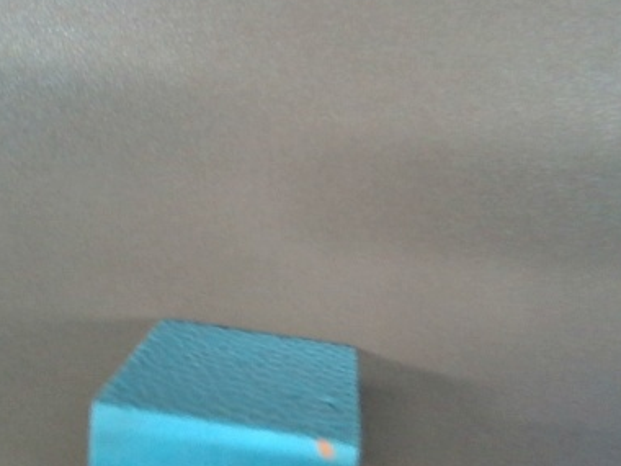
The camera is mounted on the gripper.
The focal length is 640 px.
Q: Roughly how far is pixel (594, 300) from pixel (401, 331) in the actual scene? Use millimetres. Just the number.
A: 54
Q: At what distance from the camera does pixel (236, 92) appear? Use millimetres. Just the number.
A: 174
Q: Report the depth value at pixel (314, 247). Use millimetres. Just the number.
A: 181
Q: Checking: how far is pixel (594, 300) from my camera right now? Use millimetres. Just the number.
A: 181
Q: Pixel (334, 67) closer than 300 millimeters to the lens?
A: yes
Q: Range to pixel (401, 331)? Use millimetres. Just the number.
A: 185
